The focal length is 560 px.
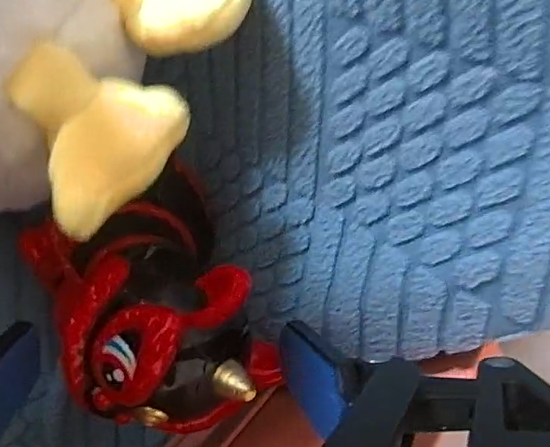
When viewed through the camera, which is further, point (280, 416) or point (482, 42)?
point (280, 416)

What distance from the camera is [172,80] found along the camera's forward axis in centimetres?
19.5

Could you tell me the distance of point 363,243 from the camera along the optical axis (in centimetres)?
17.3

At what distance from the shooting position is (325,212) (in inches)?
7.15

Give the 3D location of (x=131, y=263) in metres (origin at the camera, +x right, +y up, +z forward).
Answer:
(-0.041, -0.012, 0.160)

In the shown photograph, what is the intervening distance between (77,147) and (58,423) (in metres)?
0.121

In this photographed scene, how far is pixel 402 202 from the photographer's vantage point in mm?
160

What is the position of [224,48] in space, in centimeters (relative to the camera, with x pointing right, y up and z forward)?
(-1.5, 5.6, 17.8)

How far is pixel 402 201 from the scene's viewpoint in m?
0.160

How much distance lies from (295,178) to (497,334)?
0.267 feet

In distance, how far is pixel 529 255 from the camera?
141 mm

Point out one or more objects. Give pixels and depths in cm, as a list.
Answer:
- blue quilted cushion (494, 33): 12.6 cm

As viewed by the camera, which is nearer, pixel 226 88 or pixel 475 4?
pixel 475 4

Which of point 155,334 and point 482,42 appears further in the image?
point 155,334

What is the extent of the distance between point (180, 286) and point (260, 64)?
0.072 metres

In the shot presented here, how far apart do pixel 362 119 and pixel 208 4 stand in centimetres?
5.5

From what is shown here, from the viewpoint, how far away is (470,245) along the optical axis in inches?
5.87

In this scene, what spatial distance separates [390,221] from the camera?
164 millimetres
